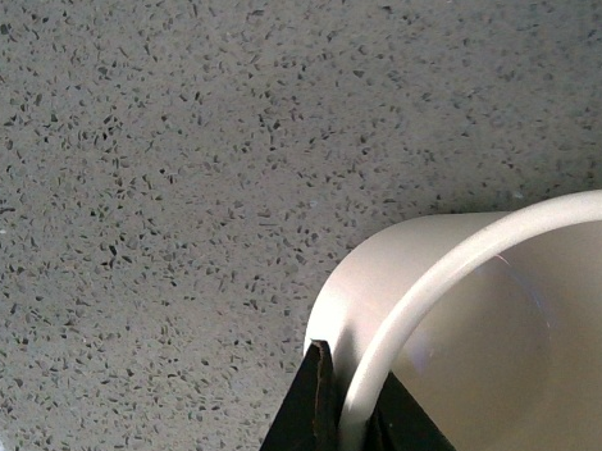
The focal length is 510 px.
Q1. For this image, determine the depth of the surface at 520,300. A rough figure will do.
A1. approx. 16 centimetres

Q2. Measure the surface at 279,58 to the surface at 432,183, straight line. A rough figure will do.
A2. approx. 6 centimetres

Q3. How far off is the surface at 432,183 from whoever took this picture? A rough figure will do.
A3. approx. 17 centimetres

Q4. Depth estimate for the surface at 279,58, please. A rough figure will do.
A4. approx. 16 centimetres

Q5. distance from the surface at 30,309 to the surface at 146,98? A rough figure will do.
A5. approx. 8 centimetres

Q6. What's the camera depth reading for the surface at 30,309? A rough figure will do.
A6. approx. 16 centimetres

